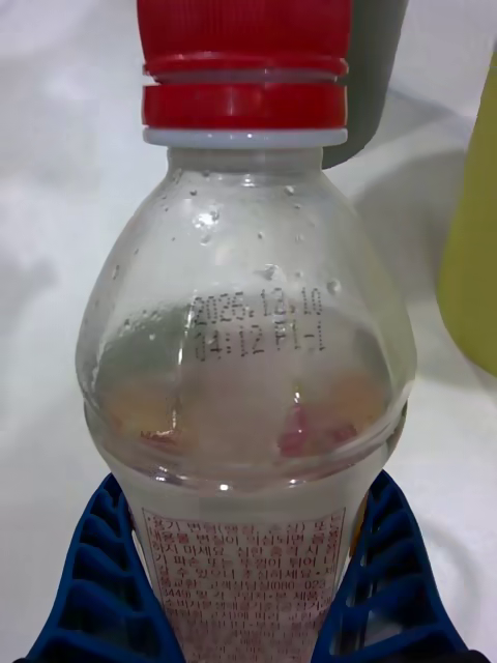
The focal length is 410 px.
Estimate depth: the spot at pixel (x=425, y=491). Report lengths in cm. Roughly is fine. ~29cm
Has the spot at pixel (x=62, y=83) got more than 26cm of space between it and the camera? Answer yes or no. yes
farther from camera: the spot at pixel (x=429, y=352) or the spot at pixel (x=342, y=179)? the spot at pixel (x=342, y=179)
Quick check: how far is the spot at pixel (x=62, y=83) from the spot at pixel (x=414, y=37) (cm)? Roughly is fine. ~45cm
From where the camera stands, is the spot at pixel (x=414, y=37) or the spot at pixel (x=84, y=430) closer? the spot at pixel (x=84, y=430)
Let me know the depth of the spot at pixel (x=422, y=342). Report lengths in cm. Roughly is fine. ~32cm
